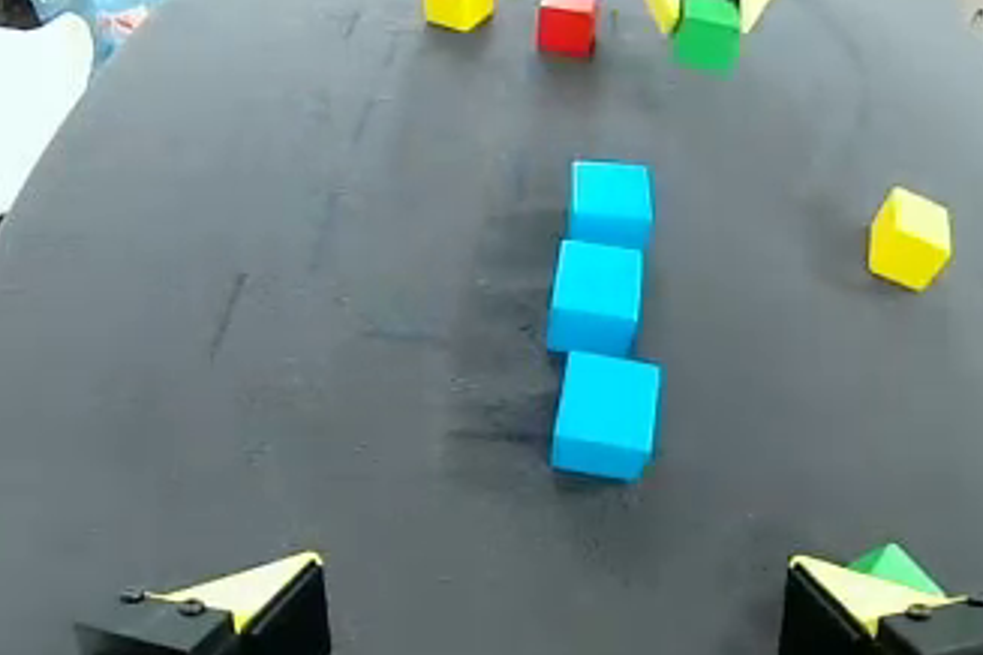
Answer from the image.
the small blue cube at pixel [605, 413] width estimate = 3 centimeters
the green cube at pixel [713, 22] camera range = 27 centimeters
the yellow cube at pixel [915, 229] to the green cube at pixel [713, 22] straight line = 14 centimeters
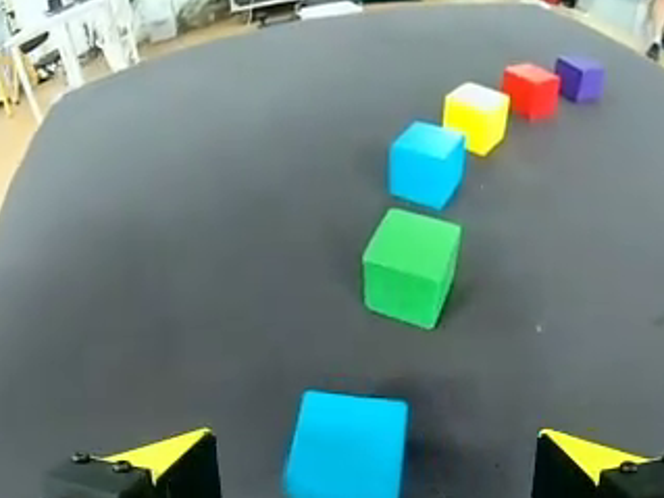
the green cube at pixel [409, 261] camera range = 15 centimeters
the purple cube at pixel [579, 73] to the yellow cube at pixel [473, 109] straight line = 13 centimeters
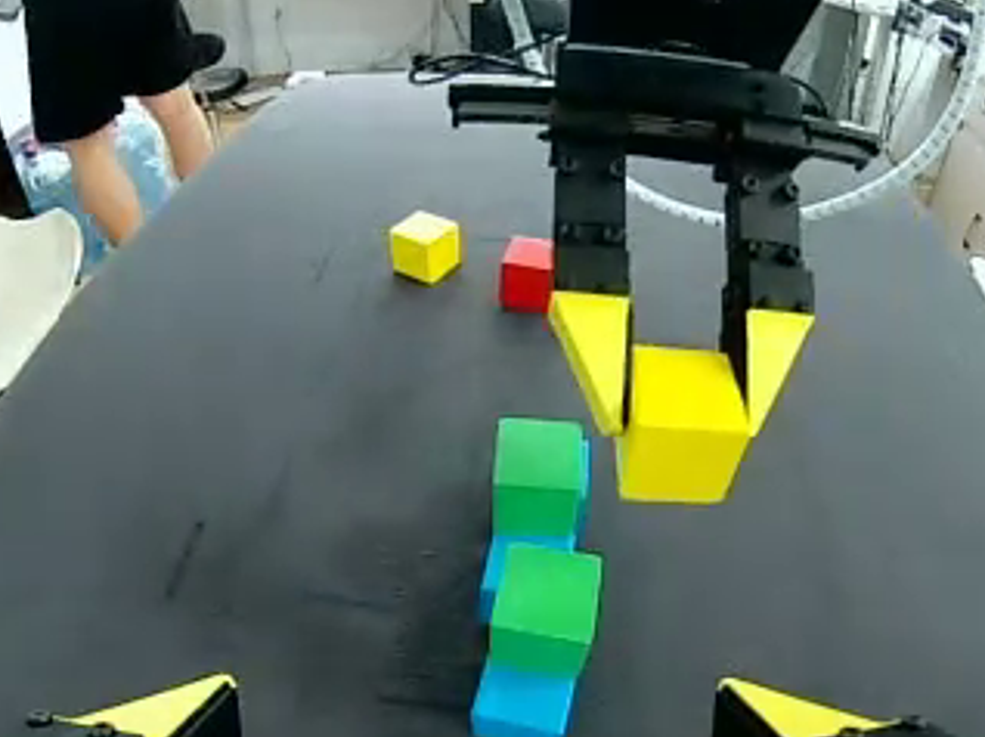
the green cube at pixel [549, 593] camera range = 19 centimeters
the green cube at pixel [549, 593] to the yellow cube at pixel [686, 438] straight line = 6 centimeters
